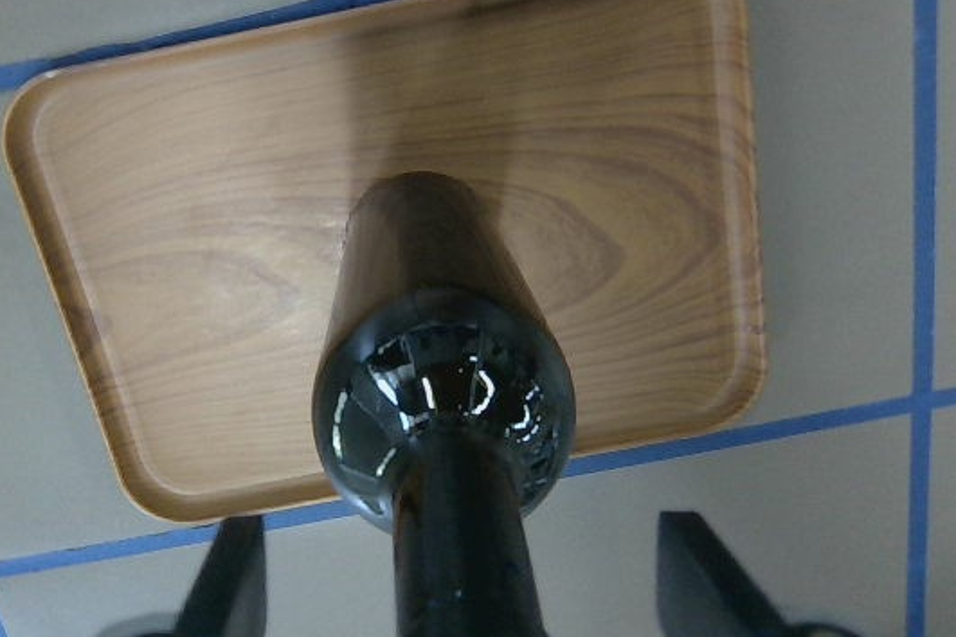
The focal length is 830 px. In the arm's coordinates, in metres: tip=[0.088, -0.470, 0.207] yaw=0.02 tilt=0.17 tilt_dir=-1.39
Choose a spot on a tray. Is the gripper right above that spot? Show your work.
Tray: at (191, 177)
Going straight down, the gripper lands at: (458, 550)
Error right in the picture ≈ -0.094 m
Error up in the picture ≈ 0.032 m
Picture right, in the arm's axes = (cos(yaw), sin(yaw)) = (cos(0.02), sin(0.02)) = (1.000, 0.020)
Picture up, in the arm's axes = (-sin(yaw), cos(yaw)) = (-0.020, 1.000)
Move = error right * picture right + error up * picture up = -0.094 * (1.000, 0.020) + 0.032 * (-0.020, 1.000) = (-0.095, 0.030) m
Goal = tip + move = (0.088, -0.470) + (-0.095, 0.030) = (-0.007, -0.440) m
Distance to move = sqrt((-0.095)^2 + 0.030^2) = 0.100 m
Lined up (within 0.02 m)? 0.100 >= 0.02, so no
